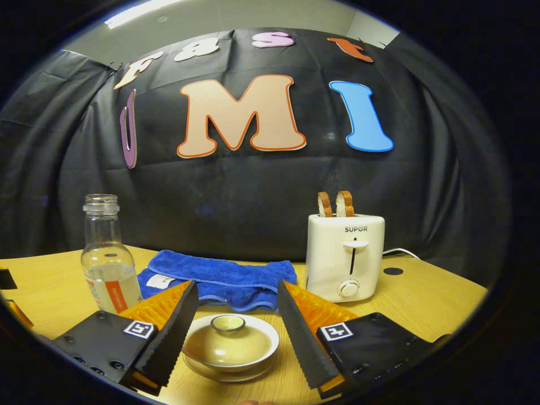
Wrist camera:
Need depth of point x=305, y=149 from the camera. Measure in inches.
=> 18.8 in
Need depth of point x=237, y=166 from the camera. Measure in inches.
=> 19.3 in
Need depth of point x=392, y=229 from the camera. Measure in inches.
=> 17.8 in
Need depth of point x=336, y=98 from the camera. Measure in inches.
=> 18.2 in
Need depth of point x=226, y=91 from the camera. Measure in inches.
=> 18.2 in
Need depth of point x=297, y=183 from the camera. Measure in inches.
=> 19.1 in
